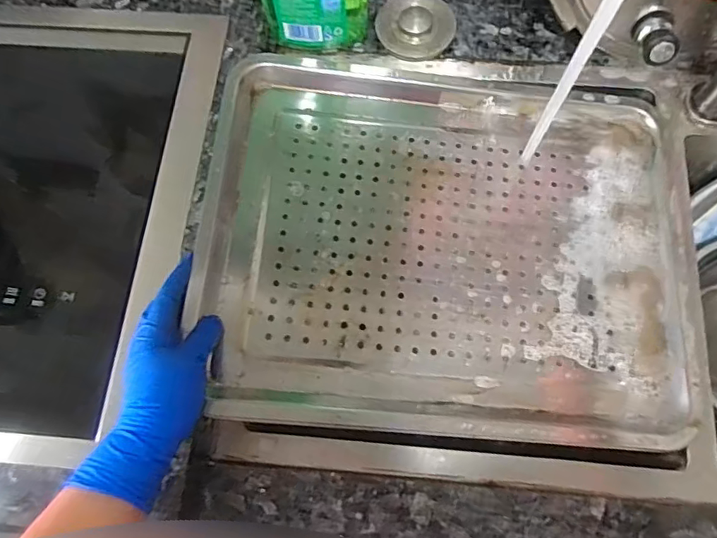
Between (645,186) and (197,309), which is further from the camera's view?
(645,186)

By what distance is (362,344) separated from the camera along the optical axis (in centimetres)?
44.8

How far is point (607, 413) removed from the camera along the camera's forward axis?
442 mm

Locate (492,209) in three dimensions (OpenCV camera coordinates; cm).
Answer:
(13.0, -5.7, 49.9)

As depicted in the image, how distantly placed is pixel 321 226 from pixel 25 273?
0.92 metres

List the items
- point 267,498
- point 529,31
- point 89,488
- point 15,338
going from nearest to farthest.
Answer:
point 89,488 < point 267,498 < point 529,31 < point 15,338

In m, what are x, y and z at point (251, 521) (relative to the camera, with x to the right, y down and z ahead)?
(-0.087, 0.206, 0.424)

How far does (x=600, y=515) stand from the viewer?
413mm

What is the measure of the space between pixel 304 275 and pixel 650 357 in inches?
12.46

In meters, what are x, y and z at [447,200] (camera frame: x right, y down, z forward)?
(0.086, -0.066, 0.499)

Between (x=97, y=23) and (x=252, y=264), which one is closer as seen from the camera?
(x=252, y=264)

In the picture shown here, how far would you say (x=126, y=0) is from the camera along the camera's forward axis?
0.61 meters

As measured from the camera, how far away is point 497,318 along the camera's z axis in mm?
463

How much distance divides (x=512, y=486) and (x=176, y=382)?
28.2 cm

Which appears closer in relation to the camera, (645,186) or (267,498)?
(267,498)

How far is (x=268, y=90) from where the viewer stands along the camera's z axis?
523 millimetres

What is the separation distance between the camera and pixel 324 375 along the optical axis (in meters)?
0.44

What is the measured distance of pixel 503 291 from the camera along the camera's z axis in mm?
472

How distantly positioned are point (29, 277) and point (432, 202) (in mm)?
1000

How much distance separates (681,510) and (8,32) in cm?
89.8

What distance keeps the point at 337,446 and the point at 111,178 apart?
2.898 ft

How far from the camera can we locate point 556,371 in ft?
1.48

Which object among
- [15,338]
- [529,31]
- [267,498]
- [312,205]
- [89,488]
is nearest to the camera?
[89,488]
